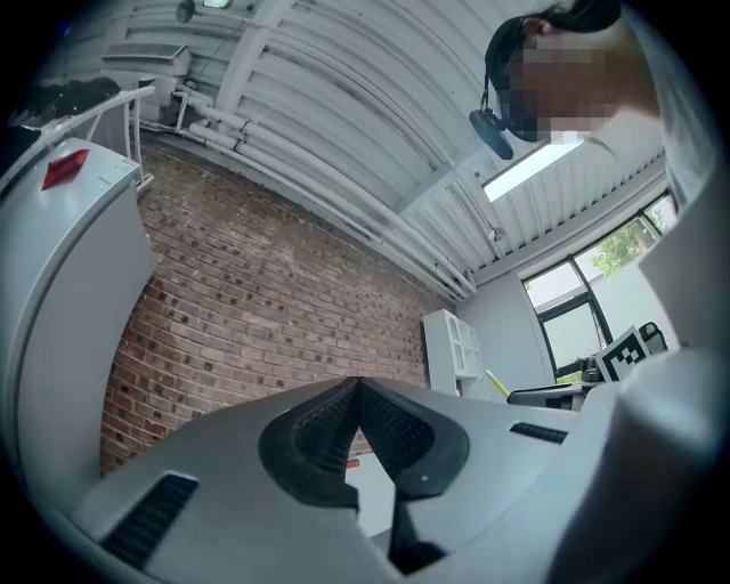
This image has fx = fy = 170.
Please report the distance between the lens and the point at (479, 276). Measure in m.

2.63

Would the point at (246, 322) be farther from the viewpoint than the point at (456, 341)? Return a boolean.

false

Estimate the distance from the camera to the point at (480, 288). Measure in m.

2.60

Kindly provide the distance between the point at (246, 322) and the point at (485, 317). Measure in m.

2.98

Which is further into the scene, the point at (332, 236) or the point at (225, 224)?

point at (332, 236)

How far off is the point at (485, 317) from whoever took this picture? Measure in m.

2.36

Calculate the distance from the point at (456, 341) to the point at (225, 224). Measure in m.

2.16

